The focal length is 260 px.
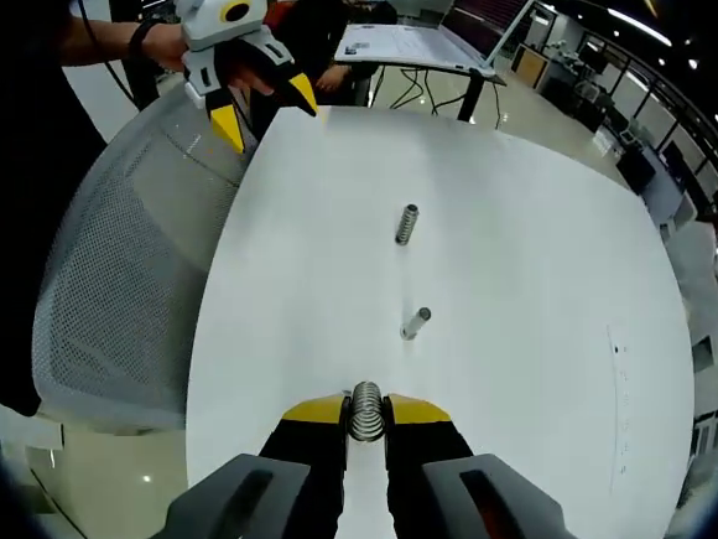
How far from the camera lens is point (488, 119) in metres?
1.950

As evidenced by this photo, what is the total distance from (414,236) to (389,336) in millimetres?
127

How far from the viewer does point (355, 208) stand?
1.066 feet

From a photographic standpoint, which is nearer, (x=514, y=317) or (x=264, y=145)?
(x=514, y=317)

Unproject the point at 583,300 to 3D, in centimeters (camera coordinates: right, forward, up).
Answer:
(33.7, 28.4, -4.1)

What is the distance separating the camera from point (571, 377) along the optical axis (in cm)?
23.1

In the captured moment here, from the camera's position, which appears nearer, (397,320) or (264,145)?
(397,320)

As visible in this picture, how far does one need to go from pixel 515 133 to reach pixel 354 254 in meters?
2.535

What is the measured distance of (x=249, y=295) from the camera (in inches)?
10.34

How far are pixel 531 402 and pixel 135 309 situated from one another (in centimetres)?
45.1

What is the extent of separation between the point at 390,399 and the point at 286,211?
0.891 ft

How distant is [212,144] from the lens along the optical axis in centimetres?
34.0

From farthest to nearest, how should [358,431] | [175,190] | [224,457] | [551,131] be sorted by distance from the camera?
[551,131], [175,190], [224,457], [358,431]

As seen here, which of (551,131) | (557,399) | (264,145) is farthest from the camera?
(551,131)

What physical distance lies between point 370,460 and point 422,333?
0.135 m

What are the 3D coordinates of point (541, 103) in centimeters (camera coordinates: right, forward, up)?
(275.3, 266.0, 258.3)

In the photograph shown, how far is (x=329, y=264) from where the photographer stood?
11.22 inches

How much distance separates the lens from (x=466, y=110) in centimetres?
55.5

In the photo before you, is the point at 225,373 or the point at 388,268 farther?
the point at 388,268

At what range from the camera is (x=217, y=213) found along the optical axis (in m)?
0.362

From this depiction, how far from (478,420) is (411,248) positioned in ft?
0.673

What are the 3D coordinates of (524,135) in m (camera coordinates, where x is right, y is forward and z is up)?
(1.578, 1.920, 1.313)

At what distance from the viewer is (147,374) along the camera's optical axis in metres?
0.188
